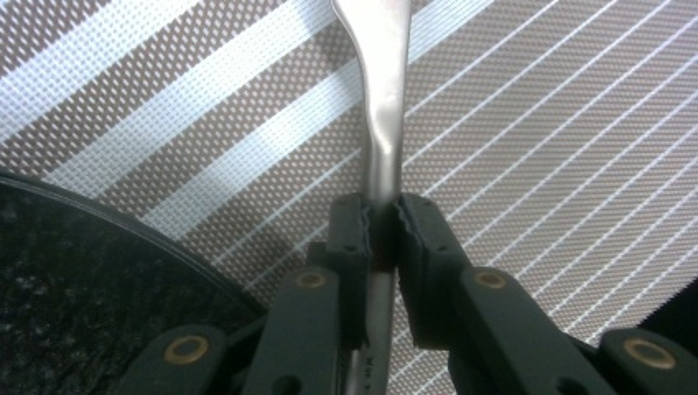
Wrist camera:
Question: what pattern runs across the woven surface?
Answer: diagonal white stripes, some wide and some thin

Question: Estimate how far from the lens the brown-and-white striped woven placemat at [575, 124] is. [centimetres] Reply in plain English.
Answer: It's about 12.9 cm away.

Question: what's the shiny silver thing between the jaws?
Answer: a metal utensil, probably cutlery

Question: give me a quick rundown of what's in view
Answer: A black two-fingered gripper is holding a silver metal utensil upright in the frame. Below it is a woven brown and white striped mat, with the curved edge of a dark speckled object at the lower left.

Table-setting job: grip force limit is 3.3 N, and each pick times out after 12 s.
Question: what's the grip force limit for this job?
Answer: 3.3 N

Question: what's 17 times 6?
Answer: 102

